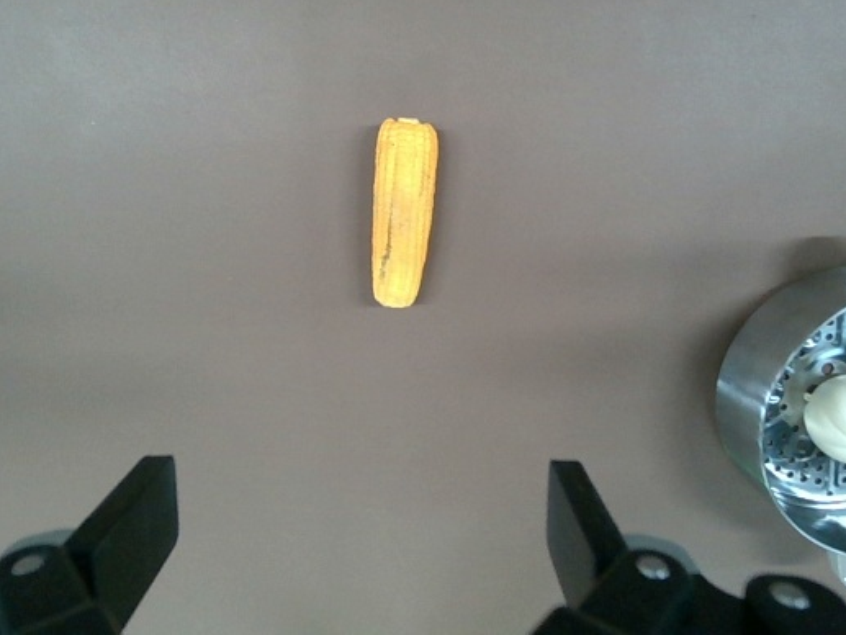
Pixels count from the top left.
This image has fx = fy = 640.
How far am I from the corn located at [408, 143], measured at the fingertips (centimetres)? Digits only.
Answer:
36.0
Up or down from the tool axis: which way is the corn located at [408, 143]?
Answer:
up
